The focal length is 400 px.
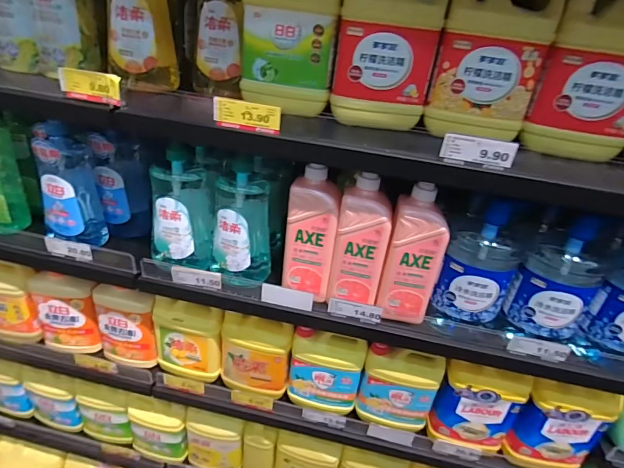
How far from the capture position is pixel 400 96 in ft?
1.97

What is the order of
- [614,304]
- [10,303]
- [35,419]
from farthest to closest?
[35,419] → [10,303] → [614,304]

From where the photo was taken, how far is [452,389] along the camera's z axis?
73.9cm

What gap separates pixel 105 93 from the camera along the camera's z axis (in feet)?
1.87

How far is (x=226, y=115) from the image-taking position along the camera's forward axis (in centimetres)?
55.4

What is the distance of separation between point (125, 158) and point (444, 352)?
0.69 metres

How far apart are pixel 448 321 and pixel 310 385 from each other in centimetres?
30.6

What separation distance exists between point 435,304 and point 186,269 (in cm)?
43.7

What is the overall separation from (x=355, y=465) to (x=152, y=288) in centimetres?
60.5

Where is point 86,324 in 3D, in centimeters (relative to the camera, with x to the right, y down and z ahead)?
(-48.7, 19.4, 85.6)

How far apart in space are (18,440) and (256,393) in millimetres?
754

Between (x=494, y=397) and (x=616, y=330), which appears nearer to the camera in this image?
(x=616, y=330)

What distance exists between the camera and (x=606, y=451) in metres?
0.72

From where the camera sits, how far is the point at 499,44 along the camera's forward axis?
1.780 feet

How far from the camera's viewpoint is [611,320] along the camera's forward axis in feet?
1.99

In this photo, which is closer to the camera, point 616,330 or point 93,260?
point 616,330

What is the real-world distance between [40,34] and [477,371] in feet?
3.09

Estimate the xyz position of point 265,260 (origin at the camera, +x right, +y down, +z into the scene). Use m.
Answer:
(-0.086, 0.050, 0.741)

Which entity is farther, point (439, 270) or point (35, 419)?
point (35, 419)

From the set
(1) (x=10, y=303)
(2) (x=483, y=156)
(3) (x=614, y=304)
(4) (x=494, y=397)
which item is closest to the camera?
(2) (x=483, y=156)

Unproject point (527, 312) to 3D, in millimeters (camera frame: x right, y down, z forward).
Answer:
(342, 124, 630)

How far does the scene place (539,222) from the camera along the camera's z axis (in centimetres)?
70.7

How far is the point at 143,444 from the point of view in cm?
98.8
